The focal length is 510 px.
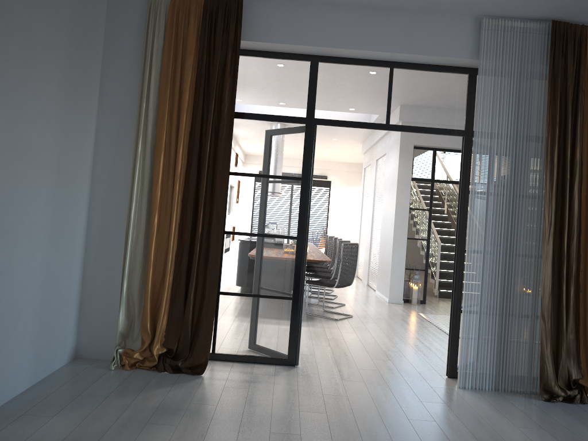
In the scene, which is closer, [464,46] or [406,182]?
[464,46]

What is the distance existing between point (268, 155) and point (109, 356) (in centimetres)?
212

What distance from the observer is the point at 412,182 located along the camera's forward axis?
8824 millimetres

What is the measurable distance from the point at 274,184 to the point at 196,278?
1.05 meters

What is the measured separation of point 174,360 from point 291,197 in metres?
1.64

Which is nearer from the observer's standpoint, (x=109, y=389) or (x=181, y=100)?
(x=109, y=389)

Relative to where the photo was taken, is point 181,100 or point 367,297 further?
point 367,297

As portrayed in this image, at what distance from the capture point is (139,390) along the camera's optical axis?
349 cm

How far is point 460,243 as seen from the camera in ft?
14.5

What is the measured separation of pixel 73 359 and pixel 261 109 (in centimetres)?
257

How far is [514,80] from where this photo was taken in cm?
421

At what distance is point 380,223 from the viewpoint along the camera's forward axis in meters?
9.98

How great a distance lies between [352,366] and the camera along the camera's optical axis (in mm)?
4506

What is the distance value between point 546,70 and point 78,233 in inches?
159

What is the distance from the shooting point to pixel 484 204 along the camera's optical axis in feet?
13.7

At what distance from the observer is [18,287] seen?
316 centimetres

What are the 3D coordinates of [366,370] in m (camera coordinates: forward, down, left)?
(4.43, 1.42, -0.63)

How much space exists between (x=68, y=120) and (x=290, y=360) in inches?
102

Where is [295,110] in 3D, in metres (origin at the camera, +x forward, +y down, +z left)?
(4.44, -0.84, -0.01)

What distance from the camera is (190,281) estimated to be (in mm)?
4002

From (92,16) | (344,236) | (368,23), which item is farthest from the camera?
(344,236)

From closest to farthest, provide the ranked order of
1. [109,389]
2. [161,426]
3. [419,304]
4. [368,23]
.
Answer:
[161,426], [109,389], [368,23], [419,304]

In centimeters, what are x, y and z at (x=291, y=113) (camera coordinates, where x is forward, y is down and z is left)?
(444, -81, 2)
